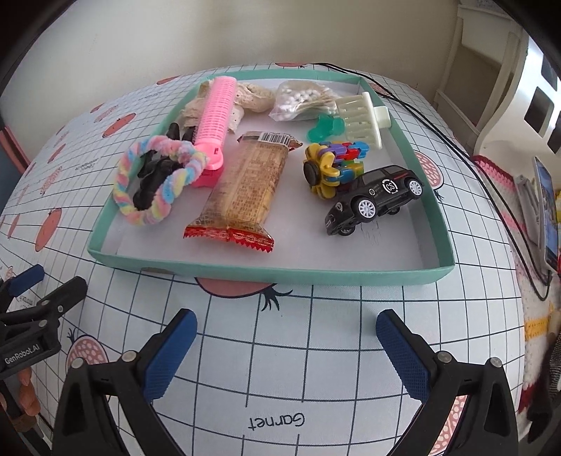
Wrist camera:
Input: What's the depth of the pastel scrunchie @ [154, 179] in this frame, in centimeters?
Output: The pastel scrunchie @ [154, 179] sits about 12.6 cm away.
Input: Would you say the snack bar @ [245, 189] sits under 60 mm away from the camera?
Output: no
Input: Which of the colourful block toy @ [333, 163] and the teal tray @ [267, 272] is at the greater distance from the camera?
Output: The colourful block toy is the more distant one.
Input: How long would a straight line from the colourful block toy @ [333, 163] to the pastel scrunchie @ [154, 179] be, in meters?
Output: I'd say 0.121 m.
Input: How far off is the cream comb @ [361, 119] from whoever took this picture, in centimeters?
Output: About 14.9 cm.
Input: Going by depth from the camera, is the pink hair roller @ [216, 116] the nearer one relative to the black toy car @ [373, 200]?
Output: no
